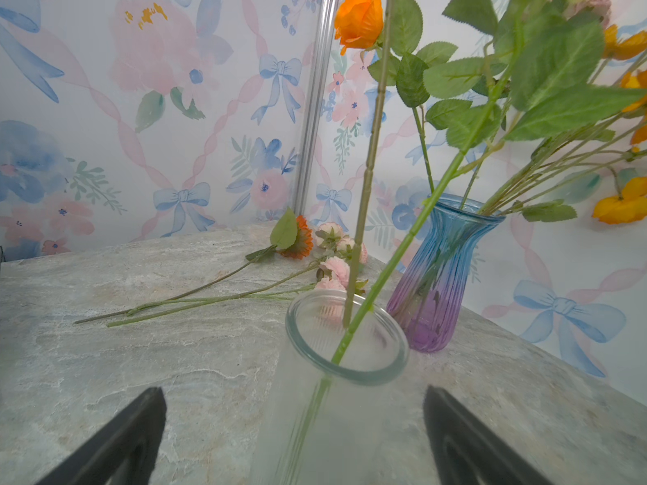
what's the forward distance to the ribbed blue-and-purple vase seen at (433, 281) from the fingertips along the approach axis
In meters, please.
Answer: 0.286
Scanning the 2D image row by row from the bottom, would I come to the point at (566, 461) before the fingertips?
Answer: yes
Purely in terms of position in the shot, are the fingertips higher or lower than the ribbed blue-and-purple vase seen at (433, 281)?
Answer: lower
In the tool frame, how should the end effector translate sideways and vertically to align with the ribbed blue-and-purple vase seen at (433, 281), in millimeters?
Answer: 214 to the right, then 147 down
